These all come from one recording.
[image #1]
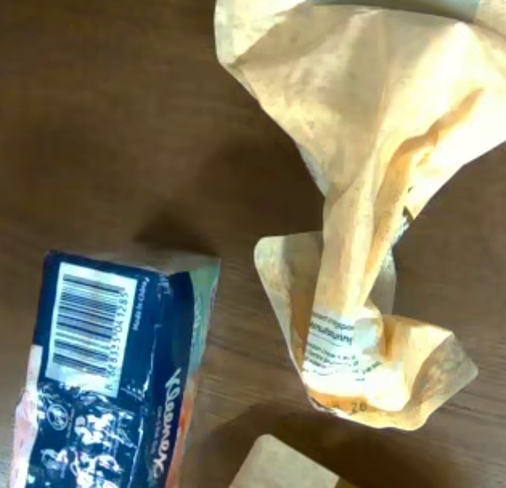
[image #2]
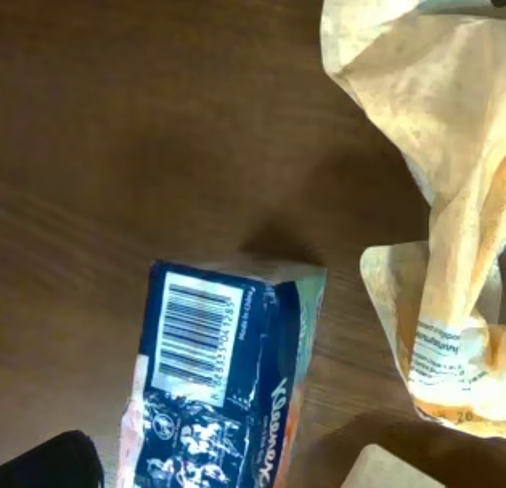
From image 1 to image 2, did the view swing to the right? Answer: no
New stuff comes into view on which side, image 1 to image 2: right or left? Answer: left
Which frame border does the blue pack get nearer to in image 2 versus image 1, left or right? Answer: right
